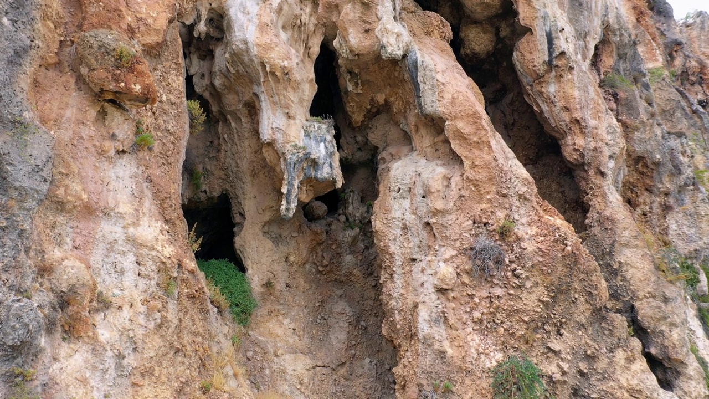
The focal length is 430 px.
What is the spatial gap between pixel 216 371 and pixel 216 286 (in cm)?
228

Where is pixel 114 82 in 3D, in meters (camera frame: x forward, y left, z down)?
(5.42, 3.00, -1.46)

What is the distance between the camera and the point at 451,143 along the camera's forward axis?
24.6ft

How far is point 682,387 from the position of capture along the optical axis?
22.5 ft

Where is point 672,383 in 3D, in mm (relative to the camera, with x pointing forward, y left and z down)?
(6969, -5127, 2959)

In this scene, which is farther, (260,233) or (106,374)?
(260,233)

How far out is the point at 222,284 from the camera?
8.14 meters

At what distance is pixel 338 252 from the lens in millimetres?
9258

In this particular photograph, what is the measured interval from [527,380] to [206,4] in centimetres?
831

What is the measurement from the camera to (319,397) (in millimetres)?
7656

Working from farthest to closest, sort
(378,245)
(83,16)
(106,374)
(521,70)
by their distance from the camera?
(521,70) > (378,245) > (83,16) > (106,374)

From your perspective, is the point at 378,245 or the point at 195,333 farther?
the point at 378,245

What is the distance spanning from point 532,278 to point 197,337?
496 cm

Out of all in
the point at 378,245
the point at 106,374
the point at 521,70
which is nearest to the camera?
the point at 106,374

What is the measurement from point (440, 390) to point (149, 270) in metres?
4.36

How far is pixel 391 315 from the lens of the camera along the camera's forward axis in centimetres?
723

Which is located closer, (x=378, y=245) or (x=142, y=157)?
(x=142, y=157)

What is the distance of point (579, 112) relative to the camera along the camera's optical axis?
346 inches

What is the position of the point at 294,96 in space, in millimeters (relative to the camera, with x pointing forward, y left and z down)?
(7965, 1107, -1892)

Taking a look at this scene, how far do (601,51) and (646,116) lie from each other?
6.51 ft

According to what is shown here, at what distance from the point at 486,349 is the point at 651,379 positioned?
241 cm

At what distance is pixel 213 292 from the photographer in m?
7.48

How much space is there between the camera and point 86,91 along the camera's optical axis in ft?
18.1
